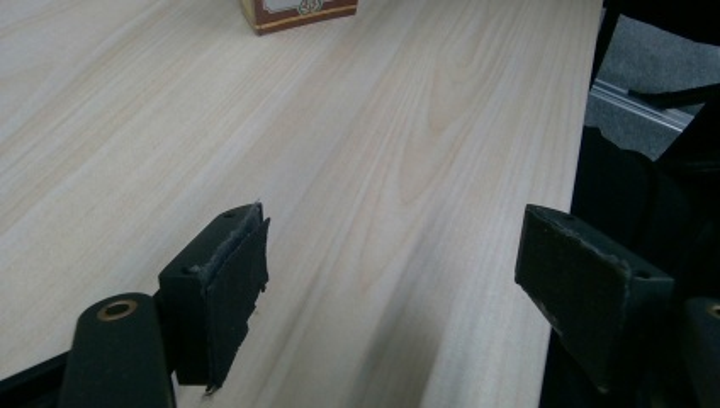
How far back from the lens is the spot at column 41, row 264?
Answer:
It's about 12.4 centimeters away.
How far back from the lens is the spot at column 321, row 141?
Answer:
It's about 16.4 centimeters away.
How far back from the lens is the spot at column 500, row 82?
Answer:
It's about 19.7 centimeters away.
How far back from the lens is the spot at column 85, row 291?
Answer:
It's about 12.2 centimeters away.
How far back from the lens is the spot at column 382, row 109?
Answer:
It's about 17.7 centimeters away.
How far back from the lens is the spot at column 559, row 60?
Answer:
It's about 21.4 centimeters away.
